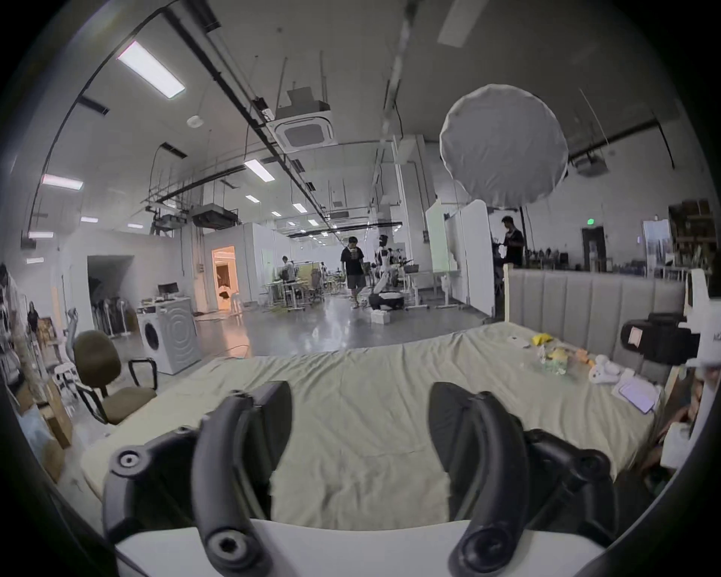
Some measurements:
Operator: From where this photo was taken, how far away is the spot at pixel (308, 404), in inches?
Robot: The camera is 24.5 inches from the spot at pixel (308, 404).
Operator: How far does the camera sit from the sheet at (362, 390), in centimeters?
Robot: About 69.0 centimeters.
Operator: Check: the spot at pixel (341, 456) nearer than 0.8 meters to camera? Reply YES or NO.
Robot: YES
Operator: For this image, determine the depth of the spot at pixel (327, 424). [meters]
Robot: Estimated at 0.519 meters.
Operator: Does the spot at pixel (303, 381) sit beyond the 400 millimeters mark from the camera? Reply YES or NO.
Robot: YES
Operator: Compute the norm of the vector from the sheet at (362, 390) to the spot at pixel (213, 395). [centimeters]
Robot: About 58.5 centimeters apart.
